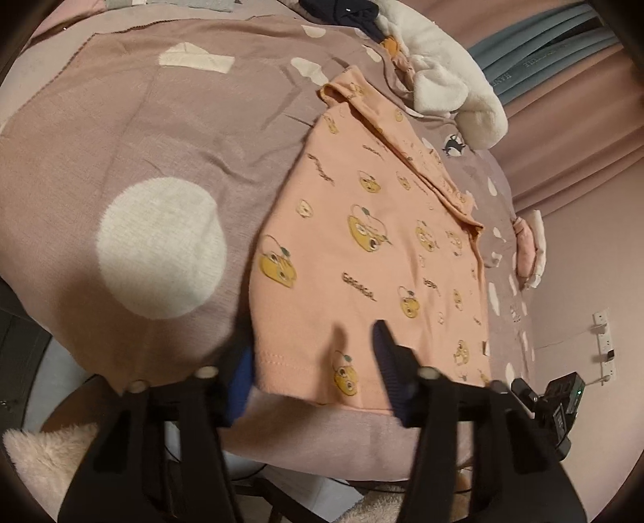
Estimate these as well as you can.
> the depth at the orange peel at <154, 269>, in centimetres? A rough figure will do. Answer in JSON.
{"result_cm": null}
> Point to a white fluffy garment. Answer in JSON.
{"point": [455, 93]}
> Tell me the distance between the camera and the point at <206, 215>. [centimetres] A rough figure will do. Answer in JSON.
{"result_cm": 11}
